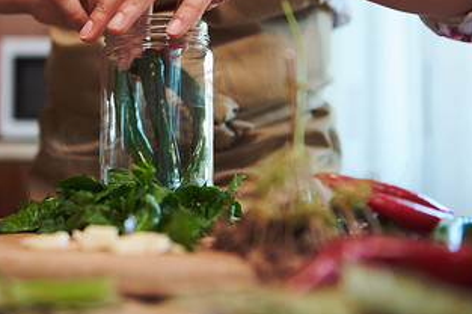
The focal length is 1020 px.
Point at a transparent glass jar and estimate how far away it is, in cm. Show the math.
Position in the image: (157, 103)
Edge pixels: (151, 15), (165, 186)
Apparent size = √((165 − 151)² + (186 − 15)²) = 172 px
Real size ≈ 14.6 cm
Distance = focal length × real size ÷ apparent size = 1020 × 14.6 ÷ 172 = 86.6 cm
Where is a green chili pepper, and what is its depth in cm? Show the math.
Position in the image: (159, 116)
Edge pixels: (148, 50), (172, 187)
Apparent size = √((172 − 148)² + (187 − 50)²) = 139 px
Real size ≈ 11.7 cm
Distance = focal length × real size ÷ apparent size = 1020 × 11.7 ÷ 139 = 85.9 cm
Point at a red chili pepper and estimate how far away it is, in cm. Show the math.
Position in the image: (394, 203)
Edge pixels: (315, 174), (450, 218)
Apparent size = √((450 − 315)² + (218 − 174)²) = 142 px
Real size ≈ 10.9 cm
Distance = focal length × real size ÷ apparent size = 1020 × 10.9 ÷ 142 = 78.3 cm
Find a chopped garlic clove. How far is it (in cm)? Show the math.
Position in the image: (144, 243)
Edge pixels: (115, 246), (172, 243)
Apparent size = √((172 − 115)² + (246 − 243)²) = 57 px
Real size ≈ 3.7 cm
Distance = focal length × real size ÷ apparent size = 1020 × 3.7 ÷ 57 = 66.2 cm
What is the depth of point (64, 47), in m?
1.068
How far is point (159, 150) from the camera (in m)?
0.861
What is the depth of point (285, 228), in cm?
64.9
